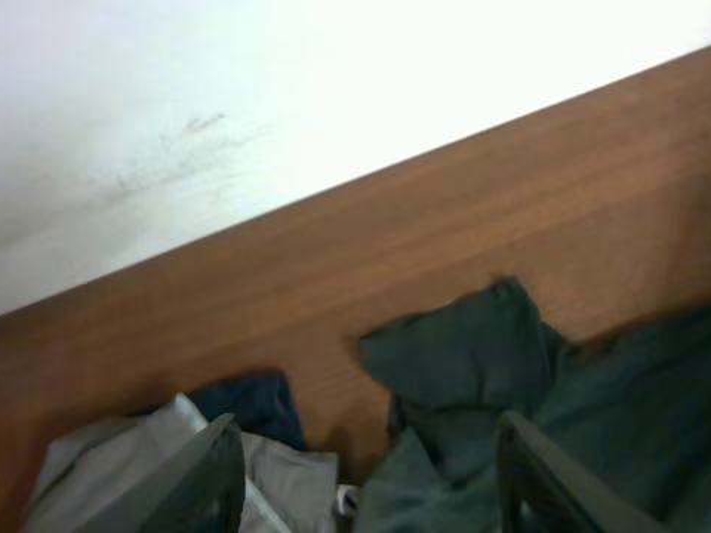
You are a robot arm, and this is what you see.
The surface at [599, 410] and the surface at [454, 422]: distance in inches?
5.3 inches
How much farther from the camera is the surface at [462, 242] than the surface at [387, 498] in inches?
3.9 inches
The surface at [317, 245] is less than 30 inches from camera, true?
yes
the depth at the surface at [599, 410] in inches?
17.3 inches
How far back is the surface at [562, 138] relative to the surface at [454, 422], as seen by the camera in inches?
3.8 inches
